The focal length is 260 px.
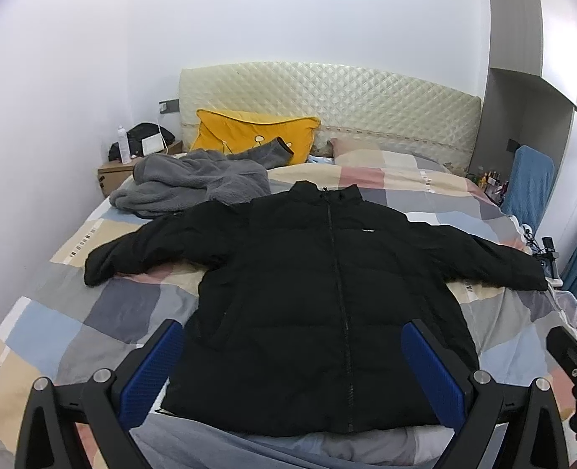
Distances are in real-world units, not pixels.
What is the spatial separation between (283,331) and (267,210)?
1.271 ft

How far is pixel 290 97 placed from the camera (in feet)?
4.013

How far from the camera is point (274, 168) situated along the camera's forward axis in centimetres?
107.5

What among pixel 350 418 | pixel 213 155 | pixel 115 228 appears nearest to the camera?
pixel 350 418

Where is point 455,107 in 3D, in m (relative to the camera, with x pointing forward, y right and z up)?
(1.098, 0.930, 0.730)

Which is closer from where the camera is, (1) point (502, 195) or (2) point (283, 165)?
(2) point (283, 165)

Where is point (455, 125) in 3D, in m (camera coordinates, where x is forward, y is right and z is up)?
(1.153, 0.948, 0.636)

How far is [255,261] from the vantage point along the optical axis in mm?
567

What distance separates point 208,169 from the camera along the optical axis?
0.939m

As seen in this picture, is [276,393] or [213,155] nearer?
[276,393]

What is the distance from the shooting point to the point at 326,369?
12.92 inches

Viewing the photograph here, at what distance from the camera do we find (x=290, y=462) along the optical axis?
0.778ft

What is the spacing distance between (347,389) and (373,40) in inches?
59.70

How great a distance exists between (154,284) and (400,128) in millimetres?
1340

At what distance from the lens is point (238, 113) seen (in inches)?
48.40

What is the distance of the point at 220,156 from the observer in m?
1.058

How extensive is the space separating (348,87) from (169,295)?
4.094 ft

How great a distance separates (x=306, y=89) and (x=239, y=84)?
35.3 centimetres

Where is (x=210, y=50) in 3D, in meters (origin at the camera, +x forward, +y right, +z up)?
(1.167, -0.448, 1.070)

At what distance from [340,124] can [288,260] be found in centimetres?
99.4

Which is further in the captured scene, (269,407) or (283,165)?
(283,165)

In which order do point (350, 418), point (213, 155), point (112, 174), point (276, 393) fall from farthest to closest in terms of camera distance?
point (112, 174)
point (213, 155)
point (276, 393)
point (350, 418)

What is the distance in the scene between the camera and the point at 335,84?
116.6cm
